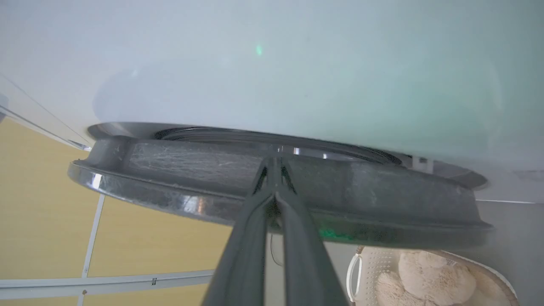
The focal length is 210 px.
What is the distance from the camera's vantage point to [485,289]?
0.390 metres

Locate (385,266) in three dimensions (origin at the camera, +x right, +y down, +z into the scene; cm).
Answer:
(30.7, 31.1, 54.8)

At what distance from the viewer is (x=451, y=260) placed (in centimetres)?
39.3

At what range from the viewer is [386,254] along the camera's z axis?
0.542m

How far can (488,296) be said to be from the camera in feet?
1.275

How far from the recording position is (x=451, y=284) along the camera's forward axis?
0.394m

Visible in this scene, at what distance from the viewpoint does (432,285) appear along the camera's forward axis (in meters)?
0.409

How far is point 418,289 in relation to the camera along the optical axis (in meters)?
0.428

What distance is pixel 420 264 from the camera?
43.4 cm

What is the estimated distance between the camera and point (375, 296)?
0.529m
